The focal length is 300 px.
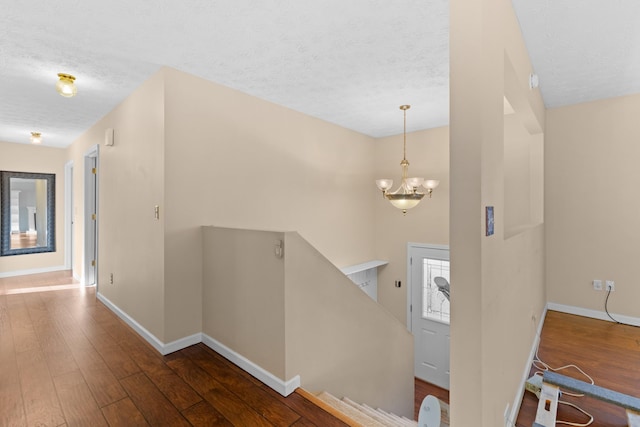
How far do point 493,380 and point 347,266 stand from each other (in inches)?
134

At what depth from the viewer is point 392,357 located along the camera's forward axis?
122 inches

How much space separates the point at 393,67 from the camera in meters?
2.79

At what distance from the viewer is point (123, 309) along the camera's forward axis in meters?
3.33

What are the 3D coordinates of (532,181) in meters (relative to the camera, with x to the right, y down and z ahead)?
(2.63, -0.40, 3.77)

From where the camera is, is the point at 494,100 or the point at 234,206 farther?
the point at 234,206

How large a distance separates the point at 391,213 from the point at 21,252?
6.76 m

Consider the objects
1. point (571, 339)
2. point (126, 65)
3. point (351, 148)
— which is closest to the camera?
point (126, 65)

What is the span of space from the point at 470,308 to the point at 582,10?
218cm

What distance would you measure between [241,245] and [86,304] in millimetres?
2843

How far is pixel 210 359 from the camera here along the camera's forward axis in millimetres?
2541

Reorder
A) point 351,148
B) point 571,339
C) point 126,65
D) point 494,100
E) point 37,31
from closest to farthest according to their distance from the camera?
point 494,100
point 37,31
point 126,65
point 571,339
point 351,148

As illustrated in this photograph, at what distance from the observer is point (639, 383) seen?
2.36 metres

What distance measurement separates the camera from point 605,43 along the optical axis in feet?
8.05

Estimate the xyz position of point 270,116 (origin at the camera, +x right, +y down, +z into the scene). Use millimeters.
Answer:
(-592, -1160, 3639)

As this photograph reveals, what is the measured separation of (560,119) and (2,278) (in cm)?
900

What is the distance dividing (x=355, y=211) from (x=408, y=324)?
2.12 metres

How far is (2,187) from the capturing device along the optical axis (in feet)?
17.4

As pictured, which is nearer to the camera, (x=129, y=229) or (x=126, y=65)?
(x=126, y=65)

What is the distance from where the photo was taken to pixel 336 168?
479 cm

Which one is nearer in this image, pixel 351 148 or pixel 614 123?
pixel 614 123

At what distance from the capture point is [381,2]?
192 cm

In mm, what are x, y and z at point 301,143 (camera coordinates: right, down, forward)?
(-251, -950, 4129)
